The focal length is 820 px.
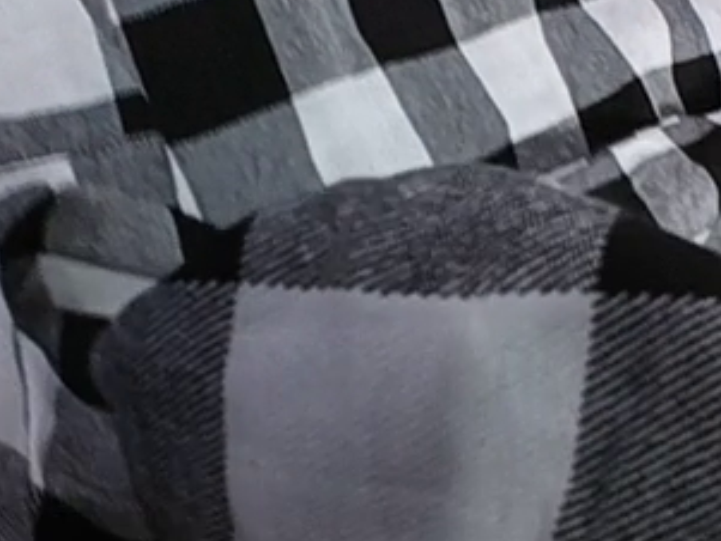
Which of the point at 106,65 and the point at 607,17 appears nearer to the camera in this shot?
the point at 106,65

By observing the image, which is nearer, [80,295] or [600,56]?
[80,295]

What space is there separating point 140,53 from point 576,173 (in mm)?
150

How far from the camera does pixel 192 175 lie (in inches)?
8.62

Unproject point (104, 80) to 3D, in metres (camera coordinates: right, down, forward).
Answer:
(-0.064, -0.047, 0.195)

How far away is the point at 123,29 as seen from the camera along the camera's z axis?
0.216 metres

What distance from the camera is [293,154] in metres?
0.234

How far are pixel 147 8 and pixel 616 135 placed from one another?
7.18 inches

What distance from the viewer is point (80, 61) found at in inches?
7.56

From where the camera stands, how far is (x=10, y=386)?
0.485 ft

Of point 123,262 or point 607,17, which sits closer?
point 123,262

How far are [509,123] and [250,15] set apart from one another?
0.099 m

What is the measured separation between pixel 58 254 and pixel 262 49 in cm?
9.3

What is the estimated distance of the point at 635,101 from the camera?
0.315 meters

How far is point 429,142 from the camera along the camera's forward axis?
258 millimetres

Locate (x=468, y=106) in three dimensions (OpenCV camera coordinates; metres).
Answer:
(0.036, -0.055, 0.271)

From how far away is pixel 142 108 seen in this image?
199 mm

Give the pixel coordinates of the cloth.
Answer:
[389,503]
